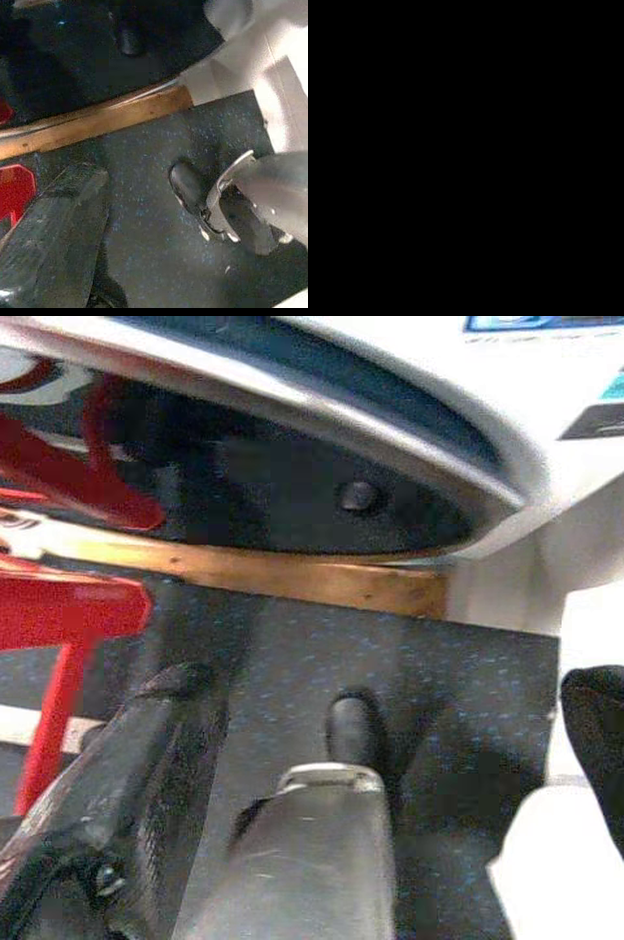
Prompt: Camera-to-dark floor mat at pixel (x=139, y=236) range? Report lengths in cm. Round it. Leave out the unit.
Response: 68

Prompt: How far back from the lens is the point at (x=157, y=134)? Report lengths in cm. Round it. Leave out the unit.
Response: 69

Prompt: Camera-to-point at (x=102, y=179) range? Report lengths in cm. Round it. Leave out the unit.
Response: 9

